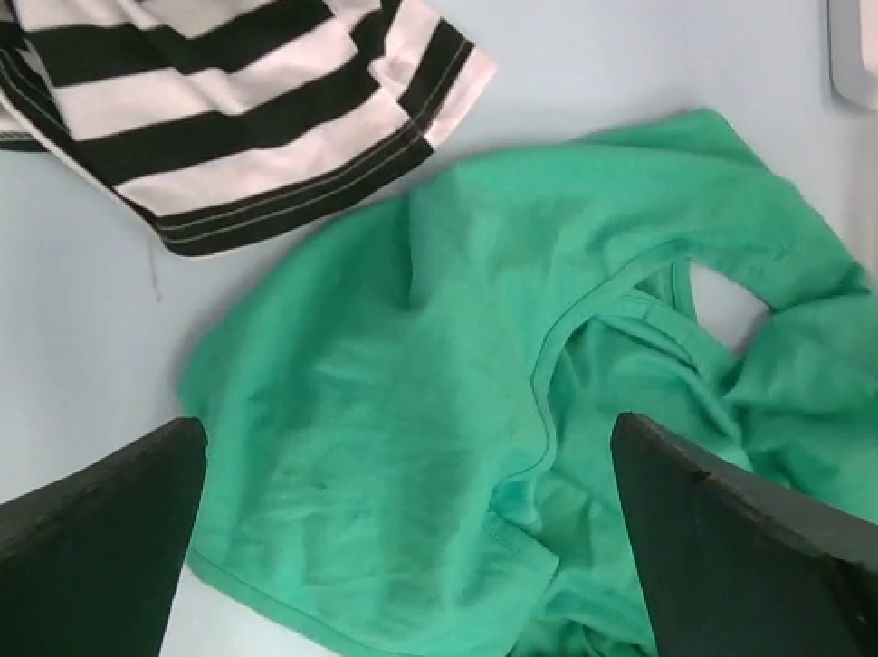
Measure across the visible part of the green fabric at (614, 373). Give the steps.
Actual span ≈ 30.1 cm
Opposite edges: (351, 655), (790, 186)
Apparent span = √((790 - 351)² + (655 - 186)²) = 642 px
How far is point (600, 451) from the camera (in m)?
0.298
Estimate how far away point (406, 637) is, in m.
0.280
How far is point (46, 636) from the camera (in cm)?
8.6
